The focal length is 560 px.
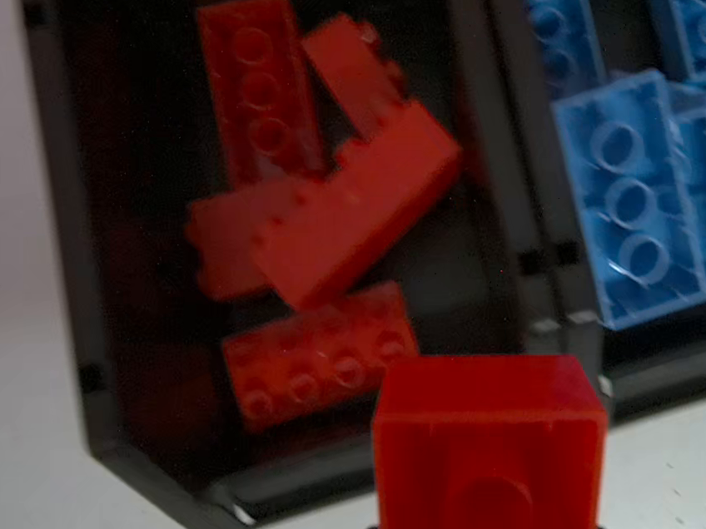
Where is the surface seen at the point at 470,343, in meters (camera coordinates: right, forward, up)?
(0.047, 0.215, -0.029)

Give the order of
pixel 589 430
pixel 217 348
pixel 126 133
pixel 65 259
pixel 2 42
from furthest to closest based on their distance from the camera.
pixel 2 42, pixel 217 348, pixel 126 133, pixel 65 259, pixel 589 430

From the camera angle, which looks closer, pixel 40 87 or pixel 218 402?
pixel 40 87

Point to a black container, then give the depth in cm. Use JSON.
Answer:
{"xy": [67, 104], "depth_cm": 16.4}

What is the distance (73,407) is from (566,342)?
19.1 cm

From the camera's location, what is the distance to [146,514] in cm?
23.6

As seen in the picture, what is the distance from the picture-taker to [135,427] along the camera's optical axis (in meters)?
0.159

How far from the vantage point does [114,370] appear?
15.7 centimetres

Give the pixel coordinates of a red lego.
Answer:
(489,441)

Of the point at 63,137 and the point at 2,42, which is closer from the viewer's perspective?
the point at 63,137

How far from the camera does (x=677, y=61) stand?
0.626 ft

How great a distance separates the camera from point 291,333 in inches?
8.09

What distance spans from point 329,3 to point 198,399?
14.2 centimetres

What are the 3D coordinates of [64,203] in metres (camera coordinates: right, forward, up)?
(-0.070, 0.162, 0.015)

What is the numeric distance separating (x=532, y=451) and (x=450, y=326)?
14.8cm

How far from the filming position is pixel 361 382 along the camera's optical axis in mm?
201

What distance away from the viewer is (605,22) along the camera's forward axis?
213 millimetres

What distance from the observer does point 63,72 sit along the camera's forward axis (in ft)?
0.540

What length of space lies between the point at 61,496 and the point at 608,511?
0.679 ft
